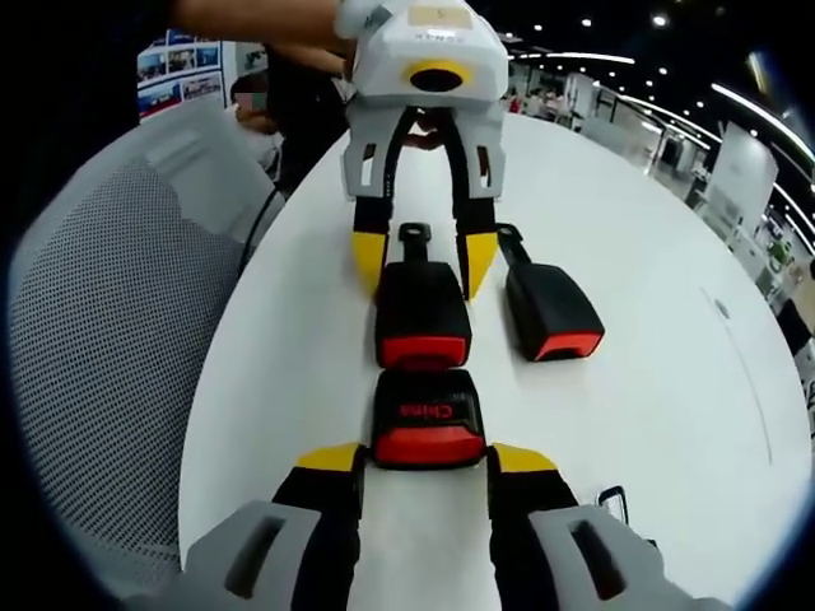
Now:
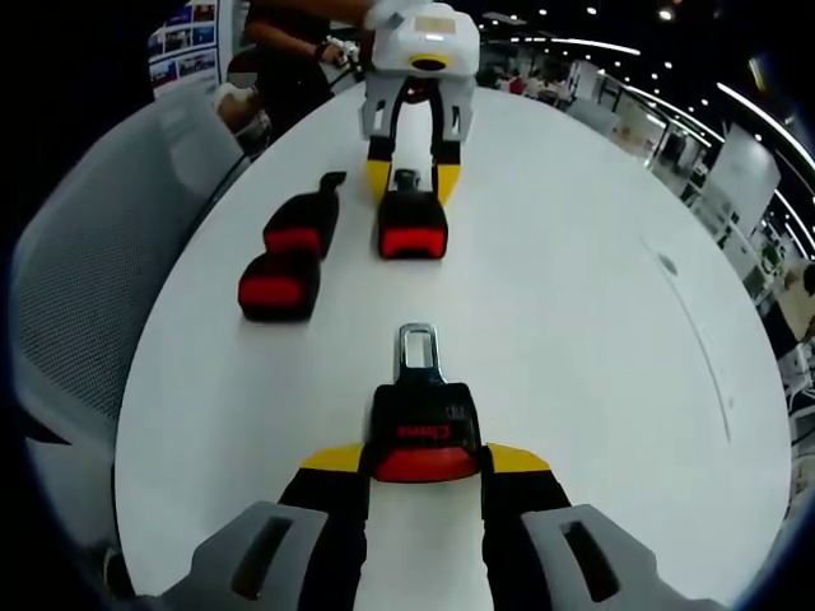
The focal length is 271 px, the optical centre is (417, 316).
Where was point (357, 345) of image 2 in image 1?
hidden
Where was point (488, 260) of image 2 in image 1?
[616, 345]
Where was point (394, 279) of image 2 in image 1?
[547, 386]
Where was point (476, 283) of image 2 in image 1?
[616, 376]
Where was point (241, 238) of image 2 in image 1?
[310, 320]
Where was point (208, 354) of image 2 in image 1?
hidden
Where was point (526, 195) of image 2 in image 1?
[612, 251]
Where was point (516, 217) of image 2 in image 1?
[617, 283]
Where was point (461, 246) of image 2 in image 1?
hidden
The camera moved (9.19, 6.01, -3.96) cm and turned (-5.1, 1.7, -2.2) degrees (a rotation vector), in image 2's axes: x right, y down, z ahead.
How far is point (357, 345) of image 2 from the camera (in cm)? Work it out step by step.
Match in image 1: hidden, so can't triangulate
Depth ≈ 16.4 cm
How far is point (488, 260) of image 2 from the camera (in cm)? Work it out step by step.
Match in image 1: (616, 345)
Lens distortion: too large to triangulate
Depth ≈ 21.7 cm
